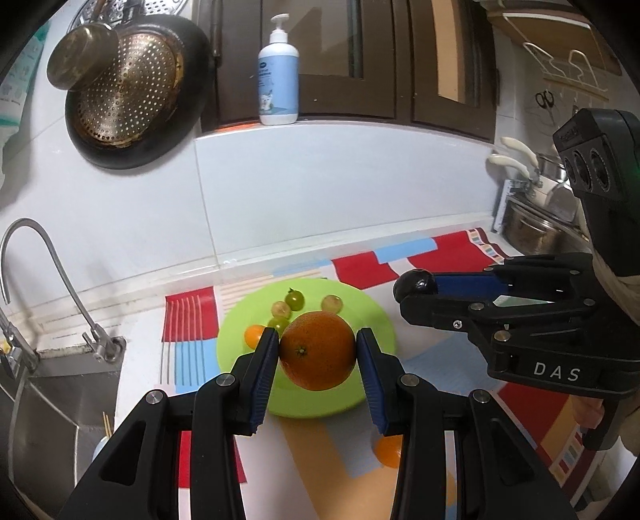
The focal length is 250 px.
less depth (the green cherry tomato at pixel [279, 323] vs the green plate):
green plate
